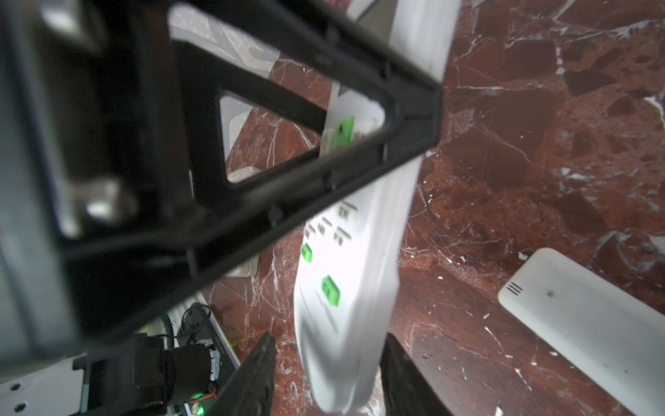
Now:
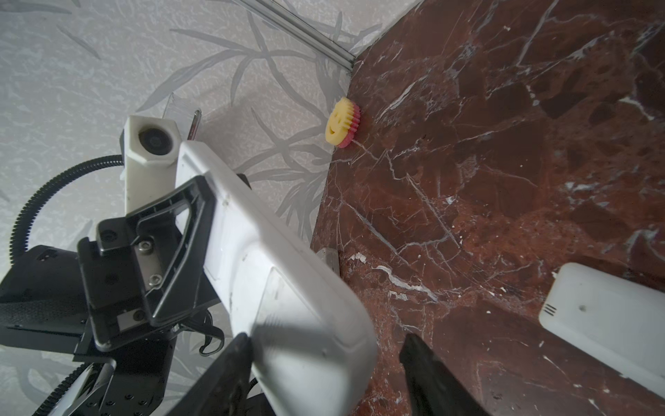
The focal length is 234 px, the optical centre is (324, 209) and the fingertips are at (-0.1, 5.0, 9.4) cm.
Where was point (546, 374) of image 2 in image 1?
[482, 343]
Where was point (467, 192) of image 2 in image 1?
[451, 149]
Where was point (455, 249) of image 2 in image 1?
[420, 207]
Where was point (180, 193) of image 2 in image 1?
out of view
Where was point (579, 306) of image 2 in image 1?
[548, 291]
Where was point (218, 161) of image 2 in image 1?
out of view
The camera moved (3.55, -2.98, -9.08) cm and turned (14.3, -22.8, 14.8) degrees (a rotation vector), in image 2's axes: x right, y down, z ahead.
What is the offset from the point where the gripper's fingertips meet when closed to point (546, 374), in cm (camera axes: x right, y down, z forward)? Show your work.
Same point in image 1: (482, 343)
Lens distortion: small
Without the rotation = (482, 343) rotated by (-14.3, 22.8, -14.8) degrees = (858, 459)
Shift in x = 858 − 546 = 312 px
Pixels from centre = 858 − 324 = 534 px
Depth = (focal length × move right − pixels from centre × move ahead) / shift = (234 × 3.55 − 534 × (-9.08)) / 312 = (830.7 − (-4848.72)) / 312 = 5679.42 / 312 = 18.2 cm
Right of the camera ≈ 17.4 cm
Down from the camera ≈ 12.0 cm
Offset = (right, down, depth) − fingertips = (17.4, 12.0, 18.2) − (-0.1, 5.0, 9.4) = (17.5, 7.0, 8.8) cm
Between the fingers? no
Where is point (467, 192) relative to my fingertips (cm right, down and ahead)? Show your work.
Same point in image 1: (451, 149)
Lens distortion: small
Without the rotation = (451, 149) rotated by (-14.3, 22.8, -14.8) degrees = (578, 145)
Shift in x = 578 − 467 = 111 px
Pixels from centre = 578 − 324 = 254 px
Depth = (focal length × move right − pixels from centre × move ahead) / shift = (234 × 3.55 − 254 × (-9.08)) / 111 = (830.7 − (-2306.32)) / 111 = 3137.02 / 111 = 28.3 cm
Right of the camera ≈ 17.4 cm
Down from the camera ≈ -1.9 cm
Offset = (right, down, depth) − fingertips = (17.4, -1.9, 28.3) − (-0.1, 5.0, 9.4) = (17.5, -6.9, 18.9) cm
Between the fingers? no
